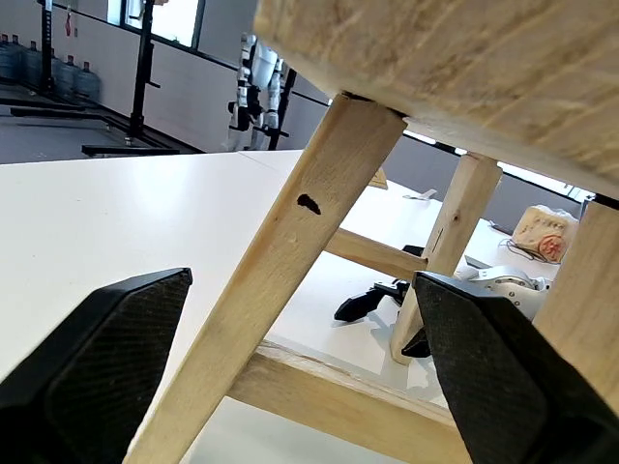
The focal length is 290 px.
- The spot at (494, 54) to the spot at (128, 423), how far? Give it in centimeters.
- About 11.9 centimeters apart.
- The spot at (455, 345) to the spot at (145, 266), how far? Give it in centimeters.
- About 32.3 centimeters apart.
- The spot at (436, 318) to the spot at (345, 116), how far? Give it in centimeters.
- About 6.5 centimeters apart.
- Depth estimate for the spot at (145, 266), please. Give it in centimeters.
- Around 31.7 centimeters.
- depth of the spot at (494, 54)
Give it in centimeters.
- The camera is 6.8 centimeters from the spot at (494, 54).
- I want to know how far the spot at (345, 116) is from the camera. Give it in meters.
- 0.086 meters.
